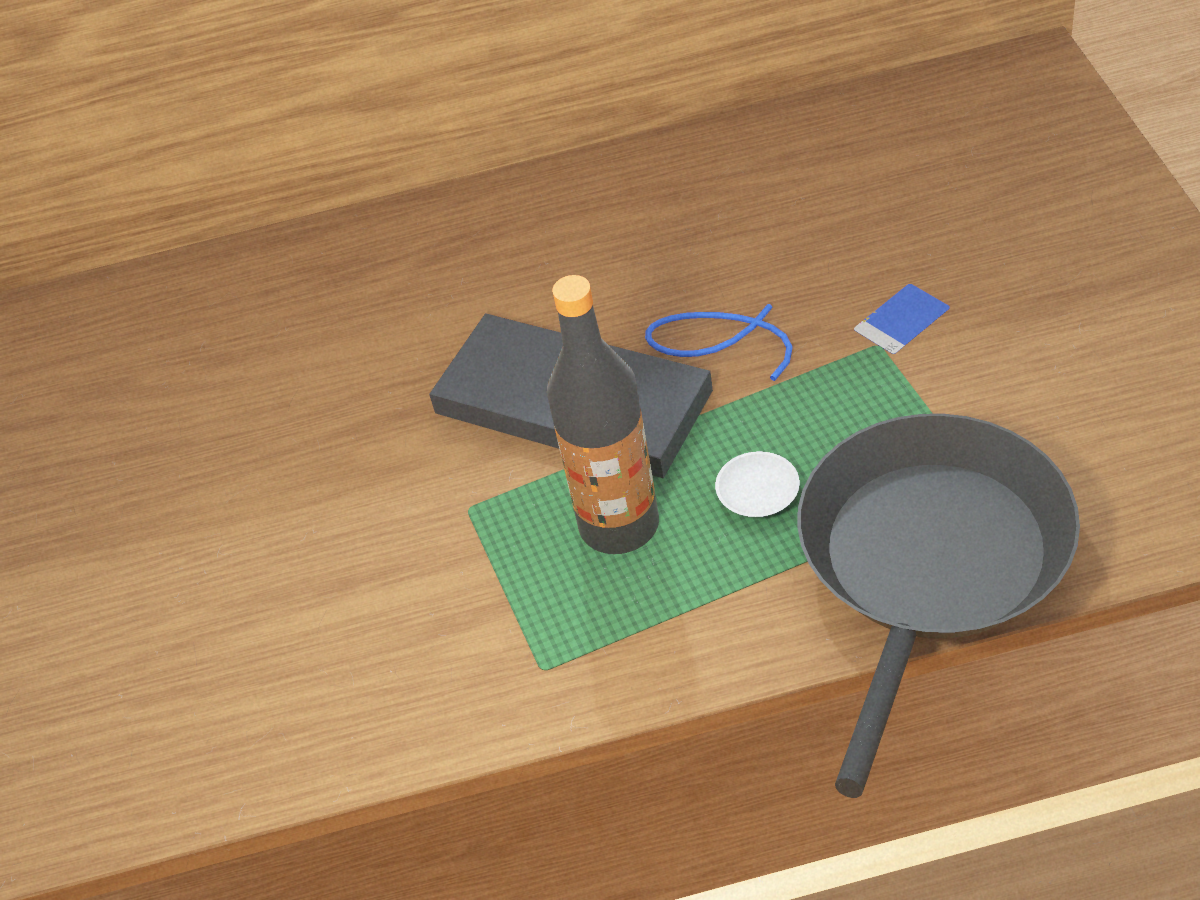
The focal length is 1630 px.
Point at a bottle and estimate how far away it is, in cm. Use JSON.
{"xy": [600, 430], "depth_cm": 136.5}
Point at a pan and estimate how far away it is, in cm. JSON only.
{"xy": [932, 541], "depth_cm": 145.1}
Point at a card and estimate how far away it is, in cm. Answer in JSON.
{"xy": [901, 318], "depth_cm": 163.9}
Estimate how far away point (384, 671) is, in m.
1.446
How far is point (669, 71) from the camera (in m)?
1.834
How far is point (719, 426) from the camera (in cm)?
157.8
